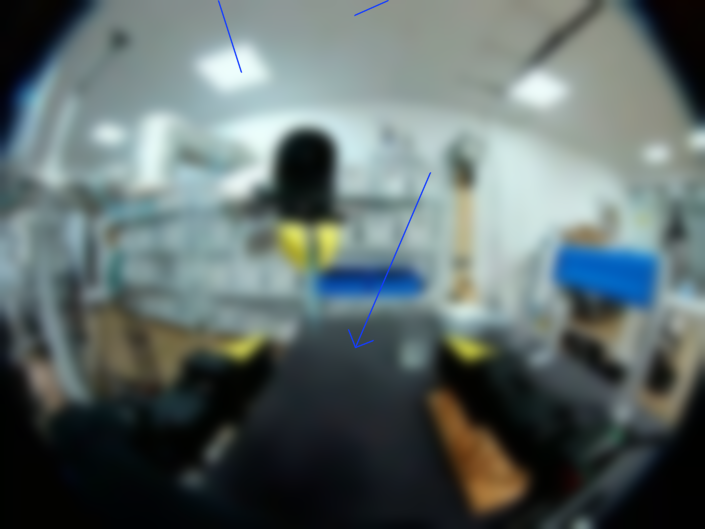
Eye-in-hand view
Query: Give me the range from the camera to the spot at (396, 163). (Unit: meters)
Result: About 2.31 meters
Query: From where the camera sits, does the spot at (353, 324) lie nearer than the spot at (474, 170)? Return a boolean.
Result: True
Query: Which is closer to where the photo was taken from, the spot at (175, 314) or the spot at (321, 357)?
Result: The spot at (321, 357)
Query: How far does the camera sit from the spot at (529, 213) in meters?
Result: About 2.35 meters
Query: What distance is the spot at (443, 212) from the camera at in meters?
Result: About 2.11 meters
